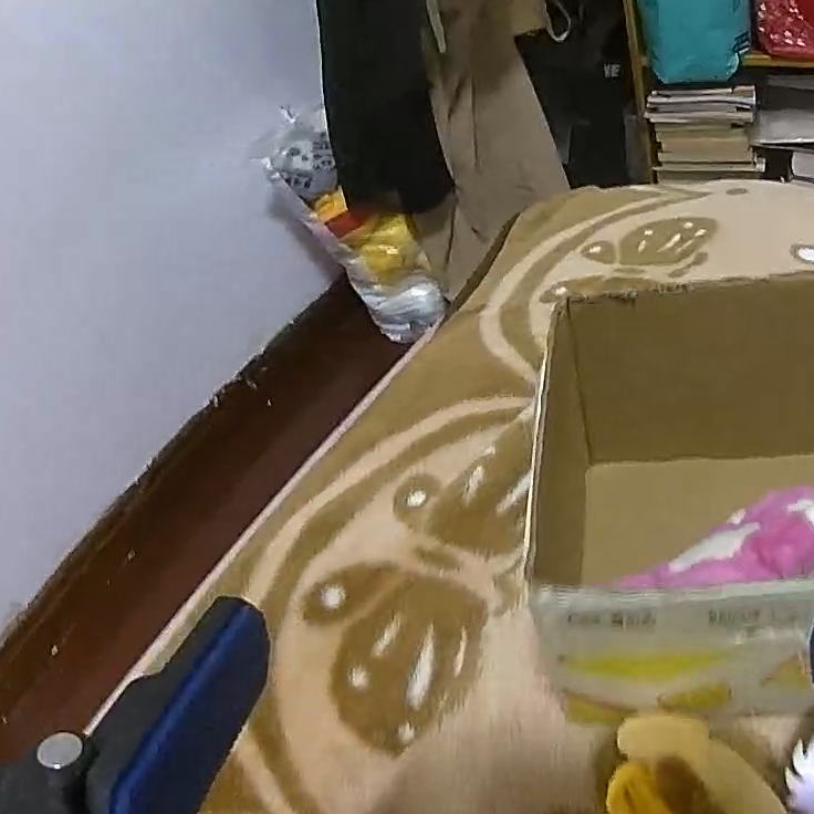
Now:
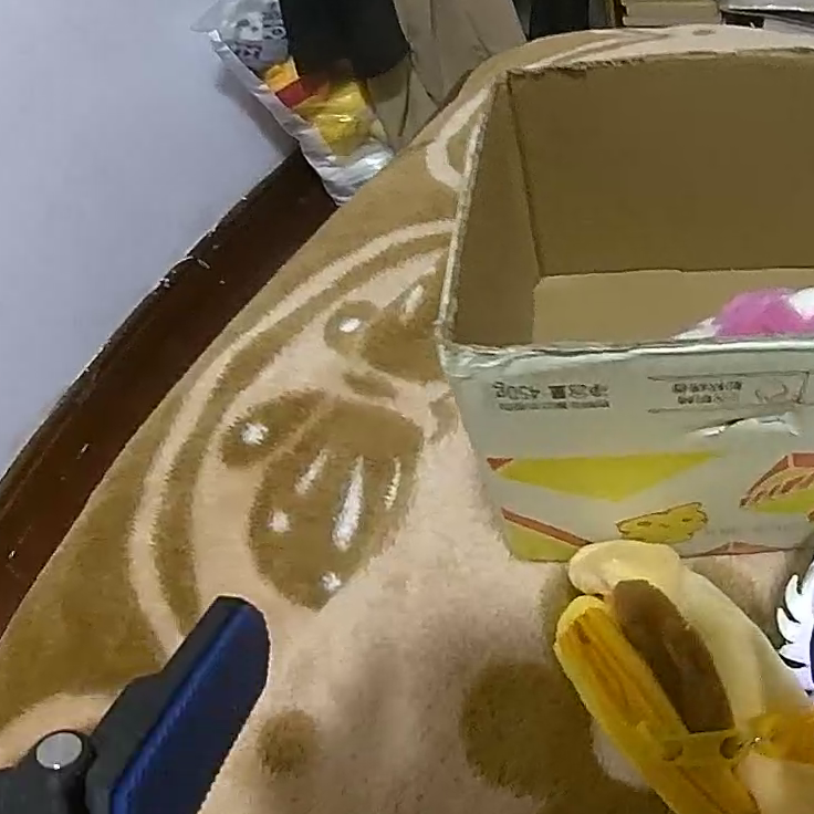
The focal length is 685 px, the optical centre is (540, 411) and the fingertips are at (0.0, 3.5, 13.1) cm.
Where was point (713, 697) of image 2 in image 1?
out of view
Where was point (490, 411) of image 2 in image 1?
[561, 628]
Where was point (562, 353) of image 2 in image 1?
[621, 593]
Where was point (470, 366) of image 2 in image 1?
[548, 601]
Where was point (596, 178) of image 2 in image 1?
[642, 387]
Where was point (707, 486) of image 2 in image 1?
[732, 672]
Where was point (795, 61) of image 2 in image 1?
out of view
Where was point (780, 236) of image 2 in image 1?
[803, 428]
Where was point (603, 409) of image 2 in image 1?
[650, 629]
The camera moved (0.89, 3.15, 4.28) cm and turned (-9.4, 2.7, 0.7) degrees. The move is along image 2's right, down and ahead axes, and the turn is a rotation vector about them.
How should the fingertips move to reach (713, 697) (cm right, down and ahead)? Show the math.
In image 1: out of view, so can't triangulate
Depth ≈ 13.4 cm
Right of the camera ≈ 3.7 cm
Down from the camera ≈ 6.1 cm
Offset = (right, down, depth) - fingertips = (3.7, 6.1, 13.4) - (0.0, 3.5, 13.1) = (3.7, 2.6, 0.3) cm
Is that point where the fingertips would close? no
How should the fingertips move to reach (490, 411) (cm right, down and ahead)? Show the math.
In image 1: (561, 628)
Lens distortion: too large to triangulate
Depth ≈ 16.1 cm
Right of the camera = (x - centre x) × depth / focal length = (490 - 540) × 16.1 / 685 = -1.2 cm
Down from the camera = (y - centre y) × depth / focal length = (411 - 411) × 16.1 / 685 = 0.0 cm
Offset = (right, down, depth) - fingertips = (-1.2, 0.0, 16.1) - (0.0, 3.5, 13.1) = (-1.2, -3.5, 3.0) cm
Is that point where the fingertips would close? no
